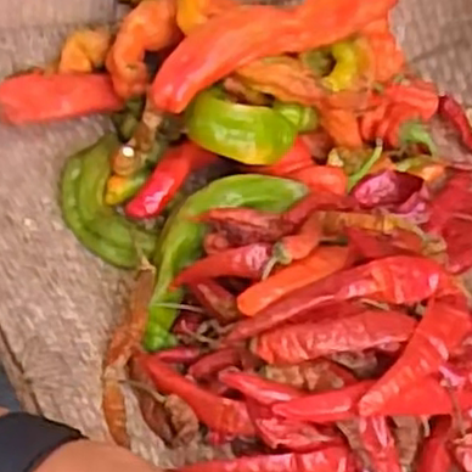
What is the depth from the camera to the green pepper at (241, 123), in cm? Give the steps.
Edge pixels: (185, 111), (292, 146)
Real size across the view ≈ 5.9 cm
Apparent size = sqrt((292 - 185)^2 + (146 - 111)^2) = 113 px
Focal length ≈ 850 px
Depth = focal length * real size / apparent size = 850 * 5.9 / 113 = 44.4 cm
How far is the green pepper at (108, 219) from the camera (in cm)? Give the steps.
Edge pixels: (84, 148), (133, 272)
Real size across the view ≈ 7.5 cm
Apparent size = sqrt((133 - 84)^2 + (272 - 148)^2) = 133 px
Depth = focal length * real size / apparent size = 850 * 7.5 / 133 = 47.9 cm
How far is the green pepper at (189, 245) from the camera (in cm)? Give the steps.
Edge pixels: (297, 180), (144, 346)
Real size across the view ≈ 11.8 cm
Apparent size = sqrt((297 - 144)^2 + (346 - 180)^2) = 226 px
Depth = focal length * real size / apparent size = 850 * 11.8 / 226 = 44.4 cm
